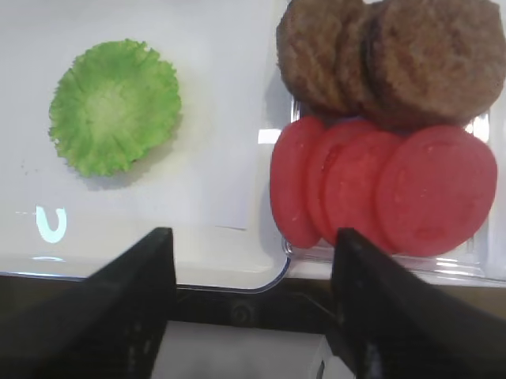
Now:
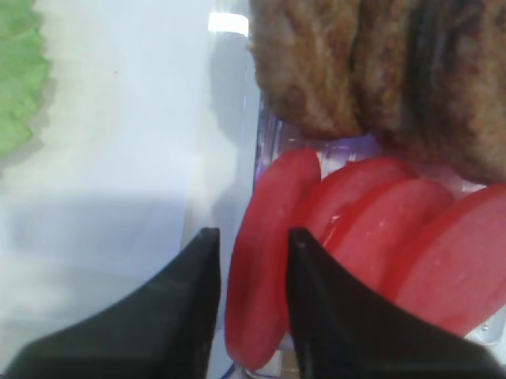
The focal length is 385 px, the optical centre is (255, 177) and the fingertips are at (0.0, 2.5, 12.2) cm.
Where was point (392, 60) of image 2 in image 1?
[352, 64]
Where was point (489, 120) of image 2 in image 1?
[397, 77]
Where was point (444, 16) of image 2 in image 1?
[368, 36]
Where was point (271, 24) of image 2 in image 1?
[285, 50]
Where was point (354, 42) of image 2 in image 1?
[335, 61]
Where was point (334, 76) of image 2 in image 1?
[324, 76]
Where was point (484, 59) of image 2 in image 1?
[386, 50]
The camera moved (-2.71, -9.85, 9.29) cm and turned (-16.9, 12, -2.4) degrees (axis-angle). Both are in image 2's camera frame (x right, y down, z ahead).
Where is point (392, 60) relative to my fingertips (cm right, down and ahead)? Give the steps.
Same point in image 1: (352, 64)
Lens distortion: small
Without the rotation = (352, 64) rotated by (16.9, -12, 2.4) degrees = (284, -66)
Disparity in y = -66 - 60 = -126 px
Pixels from centre = -66 - 177 = -243 px
Depth = (focal length × move down - pixels from centre × move ahead) / disparity = (385 × (-9.85) - (-243) × 9.29) / (-126) = (-3792.25 - (-2257.47)) / (-126) = -1534.78 / (-126) = 12.2 cm
Right of the camera = (x - centre x) × depth / focal length = (392 - 255) × 12.2 / 385 = 4.3 cm
Down from the camera = (y - centre y) × depth / focal length = (60 - 177) × 12.2 / 385 = -3.7 cm
Offset = (right, down, depth) - fingertips = (4.3, -3.7, 12.2) - (0.0, 2.5, 12.2) = (4.3, -6.2, 0.0) cm
Between the fingers? no
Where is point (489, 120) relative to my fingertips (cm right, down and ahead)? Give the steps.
Same point in image 1: (397, 77)
Lens distortion: small
Without the rotation = (397, 77) rotated by (16.9, -12, 2.4) degrees = (329, -43)
Disparity in y = -43 - 120 = -163 px
Pixels from centre = -43 - 177 = -220 px
Depth = (focal length × move down - pixels from centre × move ahead) / disparity = (385 × (-9.85) - (-220) × 9.29) / (-163) = (-3792.25 - (-2043.8)) / (-163) = -1748.45 / (-163) = 10.7 cm
Right of the camera = (x - centre x) × depth / focal length = (489 - 255) × 10.7 / 385 = 6.5 cm
Down from the camera = (y - centre y) × depth / focal length = (120 - 177) × 10.7 / 385 = -1.6 cm
Offset = (right, down, depth) - fingertips = (6.5, -1.6, 10.7) - (0.0, 2.5, 12.2) = (6.5, -4.1, -1.5) cm
Between the fingers? no
